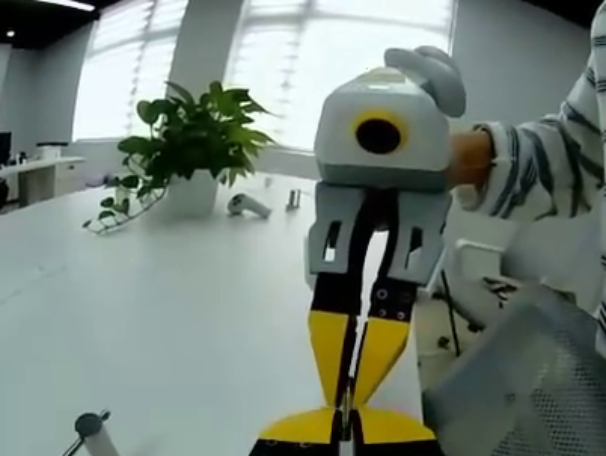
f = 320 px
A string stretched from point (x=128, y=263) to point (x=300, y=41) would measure 235 cm.
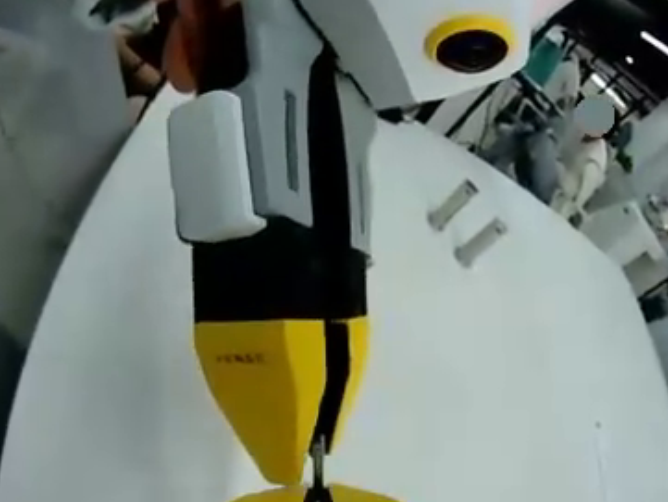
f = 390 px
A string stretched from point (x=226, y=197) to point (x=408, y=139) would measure 51 cm.
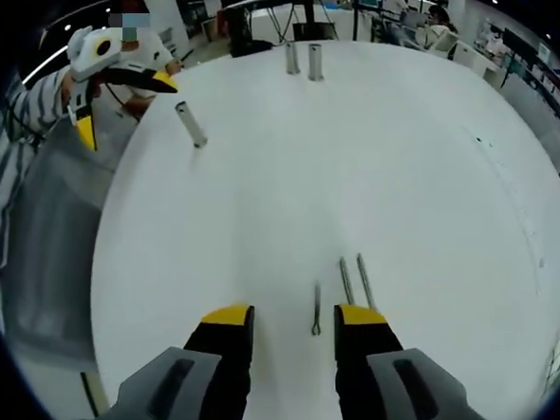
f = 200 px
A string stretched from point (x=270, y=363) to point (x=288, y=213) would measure 12 cm.
